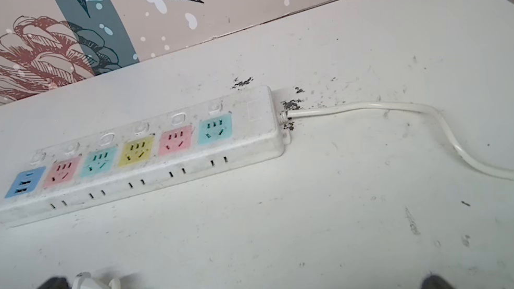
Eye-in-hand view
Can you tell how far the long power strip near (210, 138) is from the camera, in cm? Maybe 33.9 cm.
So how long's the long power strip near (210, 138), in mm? 290 mm, roughly.
